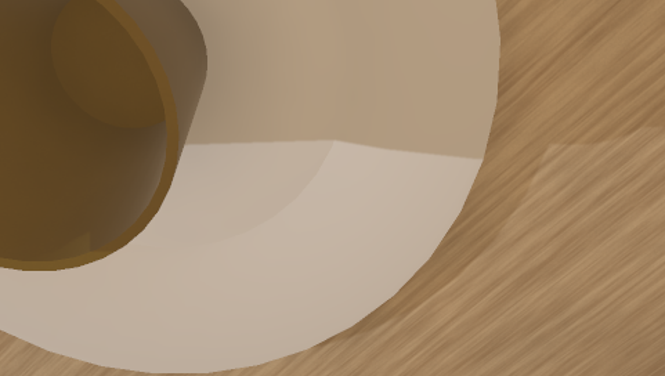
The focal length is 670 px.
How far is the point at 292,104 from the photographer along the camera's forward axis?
255mm

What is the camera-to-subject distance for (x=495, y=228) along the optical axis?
0.274m

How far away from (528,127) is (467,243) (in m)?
0.054

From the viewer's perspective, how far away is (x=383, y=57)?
0.242 meters

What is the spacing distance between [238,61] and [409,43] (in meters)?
0.064

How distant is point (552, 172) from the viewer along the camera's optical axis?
264mm

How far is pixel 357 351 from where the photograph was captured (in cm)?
30.0

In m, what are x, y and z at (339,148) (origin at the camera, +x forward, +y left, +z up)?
(0.260, -0.003, 0.015)

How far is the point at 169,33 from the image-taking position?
0.188 meters

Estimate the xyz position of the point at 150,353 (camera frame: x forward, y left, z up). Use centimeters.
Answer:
(28.8, 7.7, -7.0)

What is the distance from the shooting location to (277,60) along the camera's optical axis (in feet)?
0.818

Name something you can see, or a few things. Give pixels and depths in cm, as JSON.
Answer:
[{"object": "cup", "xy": [20, 100], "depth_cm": 23.1}, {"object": "plate", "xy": [293, 97], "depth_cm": 25.4}]

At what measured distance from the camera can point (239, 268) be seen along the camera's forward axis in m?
0.278
